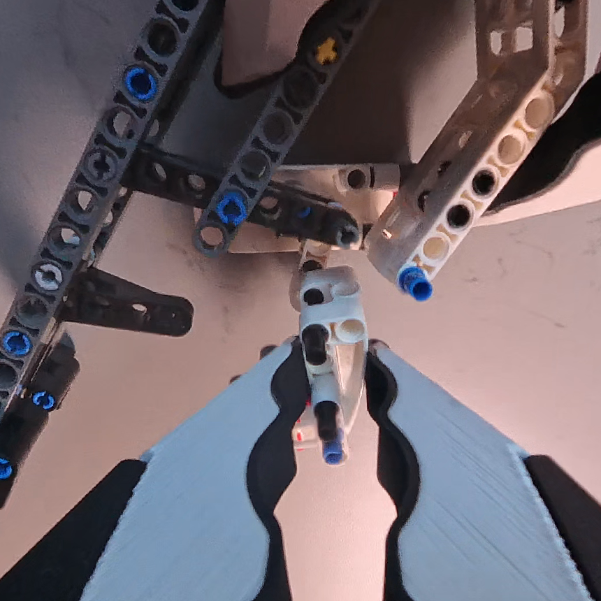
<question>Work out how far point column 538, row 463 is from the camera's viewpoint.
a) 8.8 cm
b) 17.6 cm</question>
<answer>a</answer>
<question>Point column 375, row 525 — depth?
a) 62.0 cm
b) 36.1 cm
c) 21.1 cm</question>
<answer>c</answer>
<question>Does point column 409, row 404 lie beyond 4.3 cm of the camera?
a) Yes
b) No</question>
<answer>a</answer>
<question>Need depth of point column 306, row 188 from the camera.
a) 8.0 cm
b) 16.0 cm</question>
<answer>b</answer>
